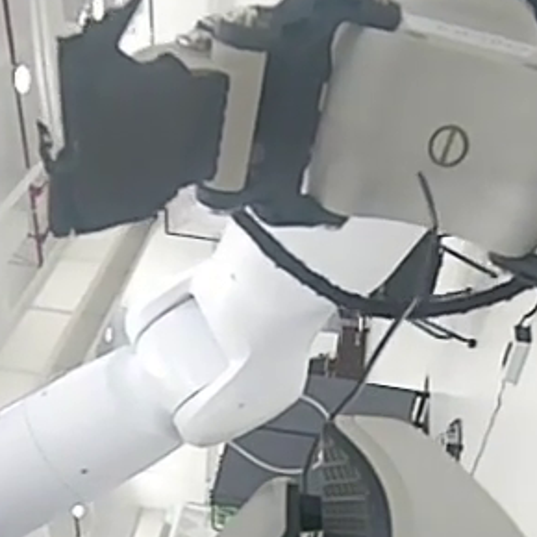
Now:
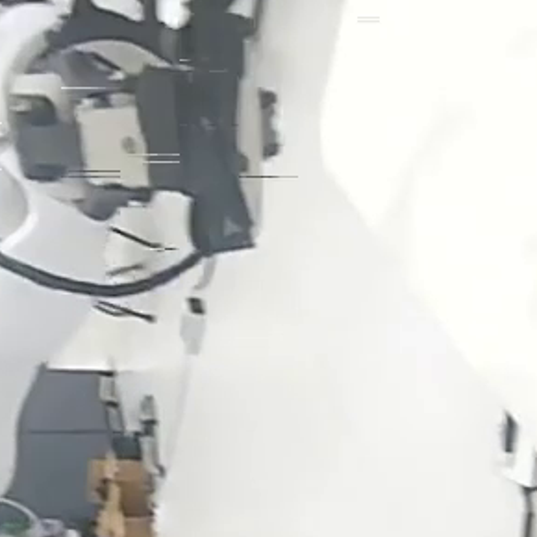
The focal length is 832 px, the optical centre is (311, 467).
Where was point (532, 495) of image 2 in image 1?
out of view
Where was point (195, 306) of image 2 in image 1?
[522, 334]
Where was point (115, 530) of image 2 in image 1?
out of view
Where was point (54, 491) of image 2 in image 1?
hidden
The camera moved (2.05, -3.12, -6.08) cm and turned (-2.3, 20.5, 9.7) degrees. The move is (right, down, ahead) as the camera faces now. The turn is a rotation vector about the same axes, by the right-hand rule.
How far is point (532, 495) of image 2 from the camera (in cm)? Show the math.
Same point in image 1: out of view, so can't triangulate
Depth ≈ 150.3 cm
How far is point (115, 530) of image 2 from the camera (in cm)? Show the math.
Same point in image 1: out of view, so can't triangulate
Depth ≈ 488.0 cm
